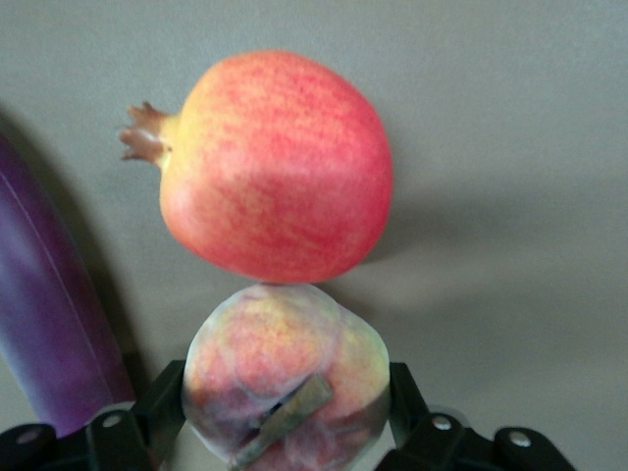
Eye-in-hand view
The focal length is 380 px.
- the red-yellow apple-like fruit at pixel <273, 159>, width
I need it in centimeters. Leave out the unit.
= 7.2
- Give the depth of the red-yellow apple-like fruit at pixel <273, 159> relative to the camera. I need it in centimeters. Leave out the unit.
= 9.9
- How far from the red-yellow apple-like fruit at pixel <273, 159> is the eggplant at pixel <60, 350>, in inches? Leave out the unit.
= 5.1
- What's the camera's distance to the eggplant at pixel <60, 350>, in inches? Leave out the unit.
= 6.1
